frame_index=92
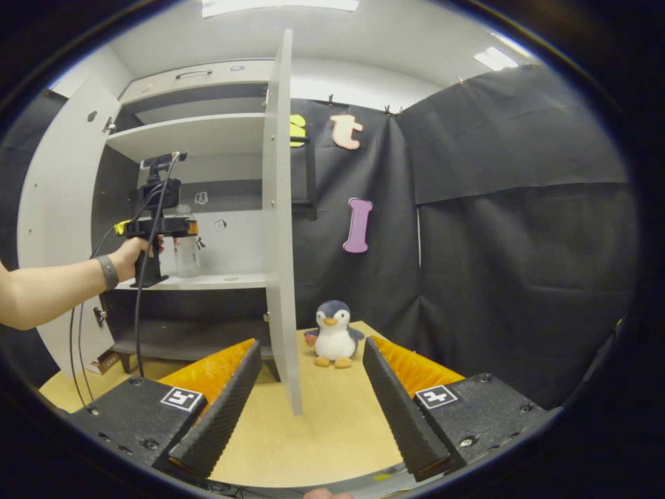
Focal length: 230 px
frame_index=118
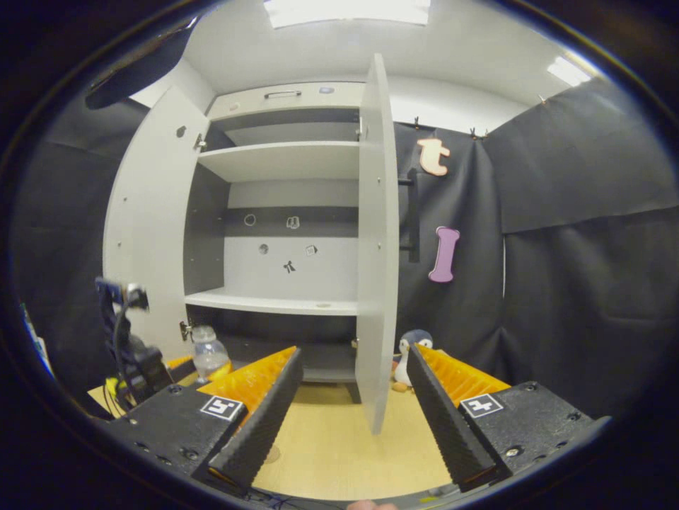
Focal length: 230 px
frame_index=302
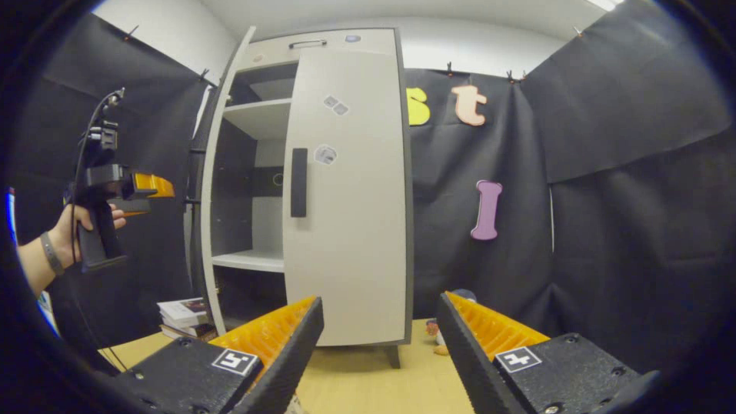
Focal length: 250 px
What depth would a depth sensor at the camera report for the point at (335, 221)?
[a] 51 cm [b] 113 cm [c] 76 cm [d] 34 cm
a
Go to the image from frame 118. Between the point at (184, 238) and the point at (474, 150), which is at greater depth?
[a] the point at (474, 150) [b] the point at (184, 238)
a
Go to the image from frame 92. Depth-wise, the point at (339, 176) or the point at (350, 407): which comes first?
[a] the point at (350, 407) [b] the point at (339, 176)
a
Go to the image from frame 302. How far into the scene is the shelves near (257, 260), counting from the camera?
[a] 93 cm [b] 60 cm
b
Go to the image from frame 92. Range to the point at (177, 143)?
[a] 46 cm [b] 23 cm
a
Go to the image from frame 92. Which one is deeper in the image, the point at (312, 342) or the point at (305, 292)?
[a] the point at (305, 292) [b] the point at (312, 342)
a
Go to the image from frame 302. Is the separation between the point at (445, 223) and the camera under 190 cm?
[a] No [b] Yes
b
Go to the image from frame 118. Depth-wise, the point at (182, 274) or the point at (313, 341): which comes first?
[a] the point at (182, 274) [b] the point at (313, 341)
a
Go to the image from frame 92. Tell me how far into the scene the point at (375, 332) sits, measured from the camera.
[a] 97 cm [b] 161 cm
a
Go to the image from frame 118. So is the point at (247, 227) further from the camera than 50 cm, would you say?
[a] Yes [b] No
a
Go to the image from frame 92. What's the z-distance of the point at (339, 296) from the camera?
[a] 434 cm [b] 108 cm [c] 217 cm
b
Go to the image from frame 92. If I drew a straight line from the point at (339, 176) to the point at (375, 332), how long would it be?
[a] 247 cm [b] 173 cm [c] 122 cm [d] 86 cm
d
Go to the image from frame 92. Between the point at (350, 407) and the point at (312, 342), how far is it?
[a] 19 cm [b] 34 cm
b
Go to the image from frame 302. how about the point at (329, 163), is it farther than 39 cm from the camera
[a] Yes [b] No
a
